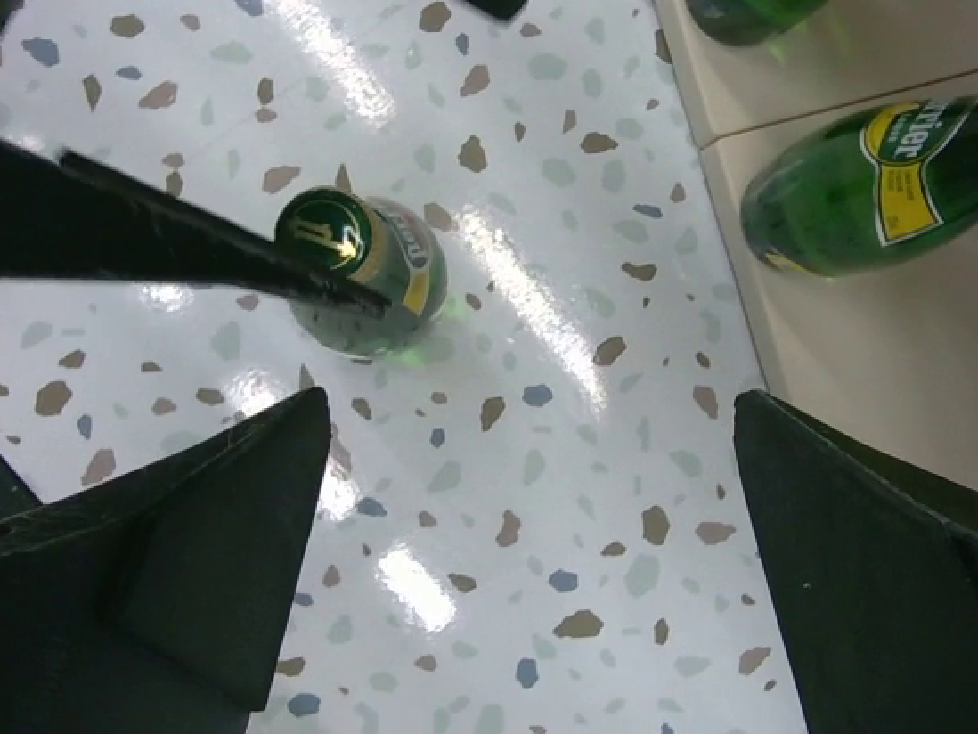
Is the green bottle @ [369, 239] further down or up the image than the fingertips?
The green bottle @ [369, 239] is further up in the image.
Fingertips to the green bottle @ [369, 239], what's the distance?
Distance is 0.069 metres.
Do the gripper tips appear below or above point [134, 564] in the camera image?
The gripper tips appear above point [134, 564] in the camera image.
